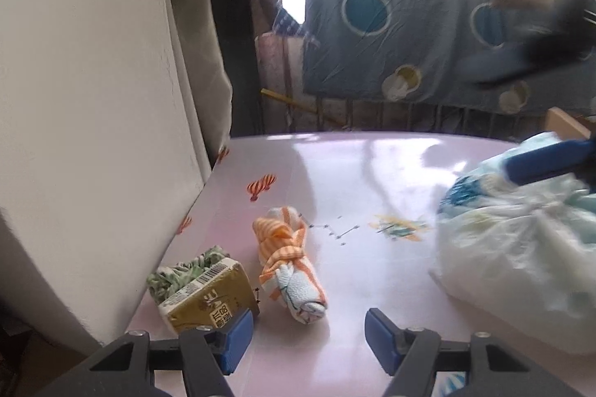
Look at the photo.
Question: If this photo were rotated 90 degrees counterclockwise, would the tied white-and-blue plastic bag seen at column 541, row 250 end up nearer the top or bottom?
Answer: top

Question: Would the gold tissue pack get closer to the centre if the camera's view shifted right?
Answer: no

